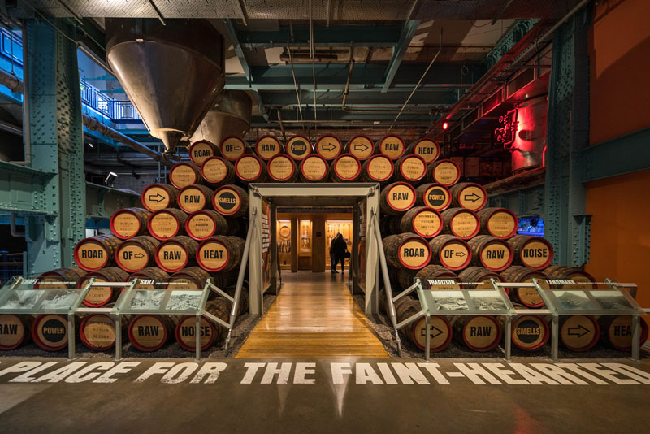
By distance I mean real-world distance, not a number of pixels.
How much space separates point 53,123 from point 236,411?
5.97 metres

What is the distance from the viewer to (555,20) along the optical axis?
5.71 m

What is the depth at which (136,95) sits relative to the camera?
17.7ft

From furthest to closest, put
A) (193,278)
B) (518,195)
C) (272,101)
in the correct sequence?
(272,101)
(518,195)
(193,278)

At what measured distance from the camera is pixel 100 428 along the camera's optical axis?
2.30 m

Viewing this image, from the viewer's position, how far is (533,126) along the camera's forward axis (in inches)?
300

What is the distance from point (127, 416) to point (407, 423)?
2.31 m

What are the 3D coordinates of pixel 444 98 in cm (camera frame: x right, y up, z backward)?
(370, 368, -912)

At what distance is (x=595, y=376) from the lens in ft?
10.3

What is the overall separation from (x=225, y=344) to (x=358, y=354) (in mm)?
1712

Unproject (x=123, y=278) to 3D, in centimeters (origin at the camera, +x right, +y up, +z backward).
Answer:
(-292, -89, -426)

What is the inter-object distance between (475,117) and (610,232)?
5847 mm

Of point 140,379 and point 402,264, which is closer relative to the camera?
point 140,379

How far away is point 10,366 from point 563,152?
29.1 ft

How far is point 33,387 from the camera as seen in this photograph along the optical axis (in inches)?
114

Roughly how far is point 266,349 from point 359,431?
6.24 ft

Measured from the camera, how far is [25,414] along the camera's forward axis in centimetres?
246

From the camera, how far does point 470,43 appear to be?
24.6 feet

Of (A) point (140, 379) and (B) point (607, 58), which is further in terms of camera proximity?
(B) point (607, 58)

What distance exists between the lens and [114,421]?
238 cm

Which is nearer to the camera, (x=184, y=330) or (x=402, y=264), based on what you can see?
(x=184, y=330)

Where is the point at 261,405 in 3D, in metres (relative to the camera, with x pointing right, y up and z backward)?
(-0.57, -1.67, -2.61)

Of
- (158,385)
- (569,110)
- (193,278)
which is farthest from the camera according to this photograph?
(569,110)
